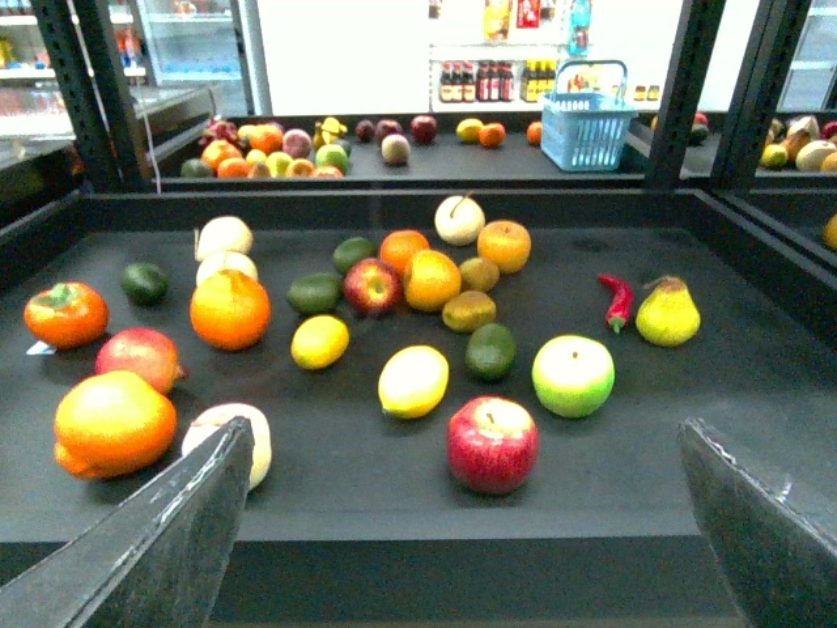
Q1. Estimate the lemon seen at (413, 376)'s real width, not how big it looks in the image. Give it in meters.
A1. about 0.074 m

